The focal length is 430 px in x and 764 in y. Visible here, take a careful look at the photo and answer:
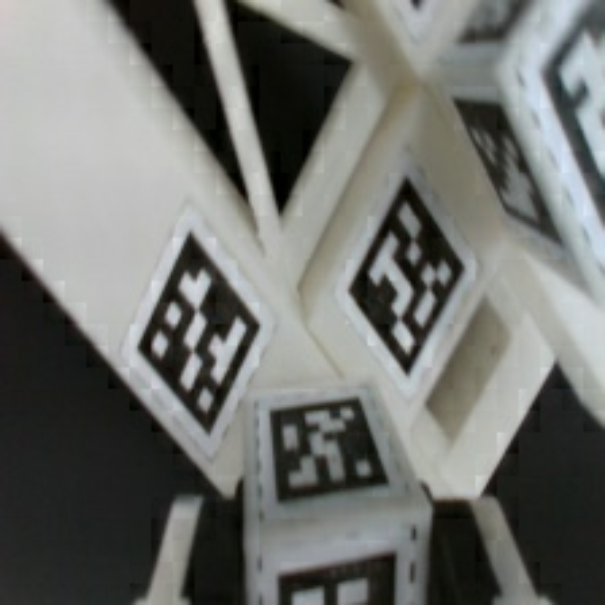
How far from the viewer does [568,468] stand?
0.739 feet

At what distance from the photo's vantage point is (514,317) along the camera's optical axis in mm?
187

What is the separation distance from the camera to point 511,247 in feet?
0.333

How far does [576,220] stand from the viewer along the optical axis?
6.8cm

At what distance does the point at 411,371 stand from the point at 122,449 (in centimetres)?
15.2

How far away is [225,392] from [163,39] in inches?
4.27

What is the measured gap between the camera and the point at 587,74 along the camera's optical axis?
2.56 inches

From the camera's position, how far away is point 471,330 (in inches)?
8.39

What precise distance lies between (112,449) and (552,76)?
197 millimetres

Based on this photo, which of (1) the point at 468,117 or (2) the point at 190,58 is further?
(2) the point at 190,58

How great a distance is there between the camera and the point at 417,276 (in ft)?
0.330

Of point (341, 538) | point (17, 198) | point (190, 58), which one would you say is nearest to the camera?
point (341, 538)

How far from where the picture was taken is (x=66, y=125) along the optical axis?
0.285 feet

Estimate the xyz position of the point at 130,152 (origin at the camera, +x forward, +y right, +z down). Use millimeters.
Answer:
(89, -37, -17)

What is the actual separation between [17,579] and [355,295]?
20.3cm

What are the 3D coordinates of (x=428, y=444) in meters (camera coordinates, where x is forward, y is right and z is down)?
(0.192, 0.055, 0.037)

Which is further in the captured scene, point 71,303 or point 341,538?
point 71,303

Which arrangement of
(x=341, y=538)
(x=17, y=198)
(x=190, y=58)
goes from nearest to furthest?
(x=341, y=538) < (x=17, y=198) < (x=190, y=58)

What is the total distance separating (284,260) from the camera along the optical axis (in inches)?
4.12

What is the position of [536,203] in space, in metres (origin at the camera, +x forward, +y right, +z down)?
(0.076, 0.041, -0.009)

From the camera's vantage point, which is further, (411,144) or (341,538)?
(411,144)

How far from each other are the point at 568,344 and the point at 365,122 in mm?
64

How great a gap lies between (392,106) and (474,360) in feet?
0.413
